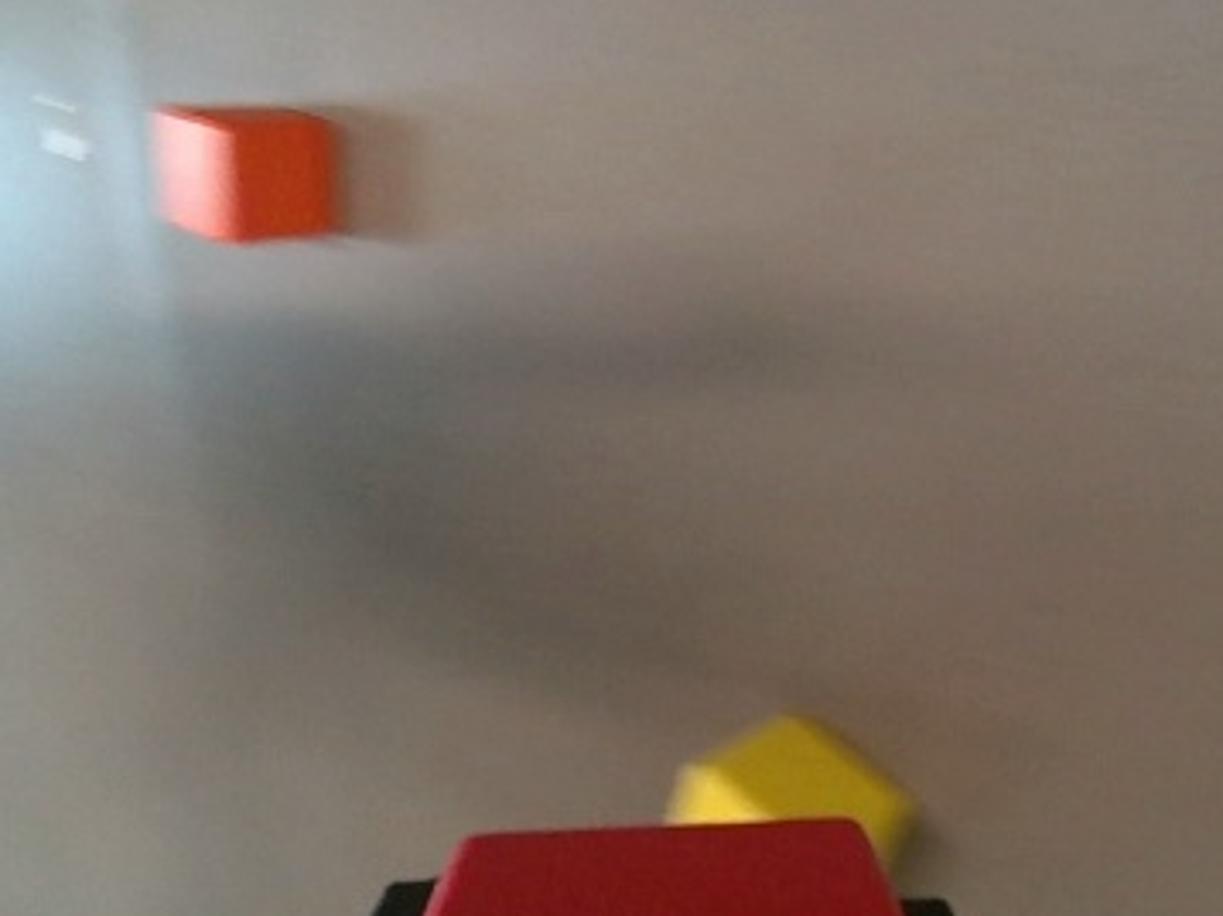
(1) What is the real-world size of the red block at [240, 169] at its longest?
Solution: about 0.074 m
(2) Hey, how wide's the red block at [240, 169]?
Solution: about 0.052 m
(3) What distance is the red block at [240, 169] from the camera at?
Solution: about 0.522 m
